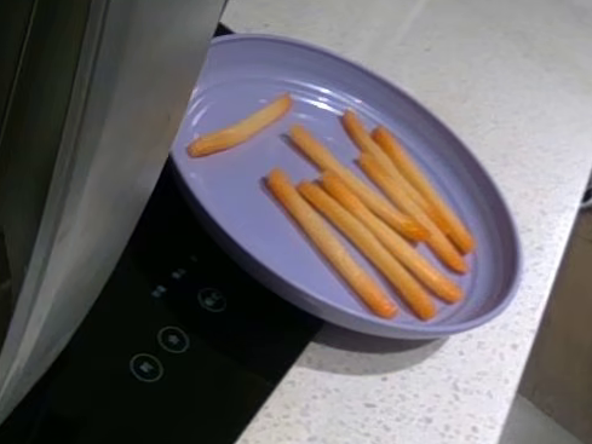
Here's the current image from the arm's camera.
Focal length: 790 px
1. Depth-wise, which is further back, the plate at 247,192 or pixel 579,356?
Pixel 579,356.
2. From the camera's point of view, is pixel 542,117 or pixel 427,312 farther away?
Pixel 542,117.
3. What depth does the camera see pixel 551,148 at? No need to be exact.
0.57 metres.
